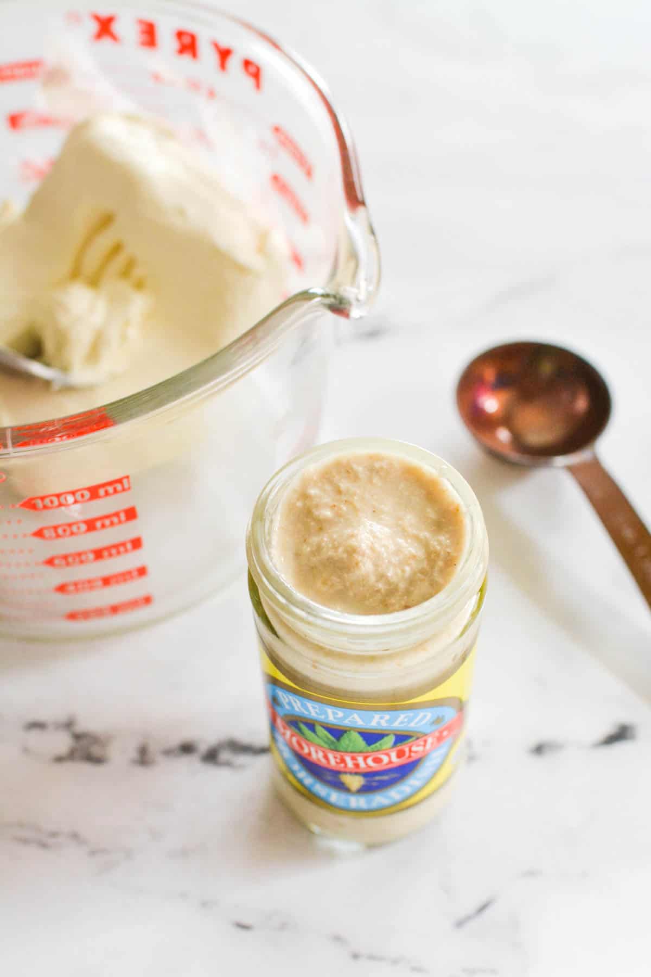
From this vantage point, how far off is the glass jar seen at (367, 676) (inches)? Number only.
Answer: 13.3
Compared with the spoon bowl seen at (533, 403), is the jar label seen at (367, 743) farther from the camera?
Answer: no
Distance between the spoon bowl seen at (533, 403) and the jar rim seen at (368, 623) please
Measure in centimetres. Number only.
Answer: 17.4
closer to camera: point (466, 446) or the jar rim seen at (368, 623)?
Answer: jar rim seen at (368, 623)
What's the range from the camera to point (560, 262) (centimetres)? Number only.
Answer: 53.3
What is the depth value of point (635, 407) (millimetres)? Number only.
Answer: 488
